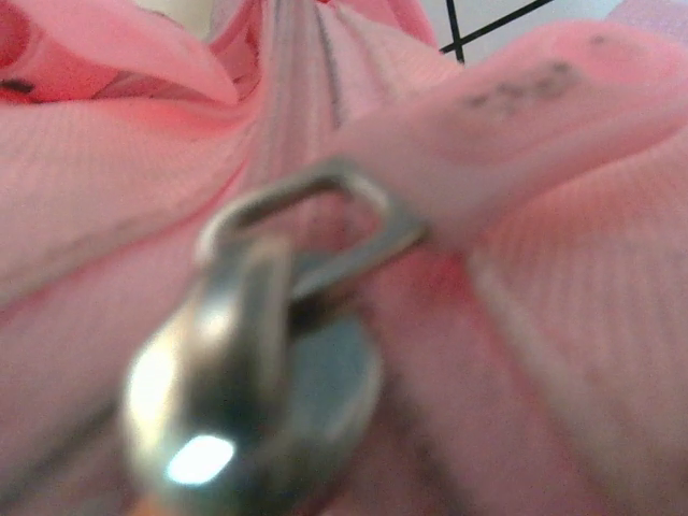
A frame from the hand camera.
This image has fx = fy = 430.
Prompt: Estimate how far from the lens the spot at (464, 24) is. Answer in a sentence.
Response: The camera sees the spot at (464, 24) at a depth of 21.6cm.

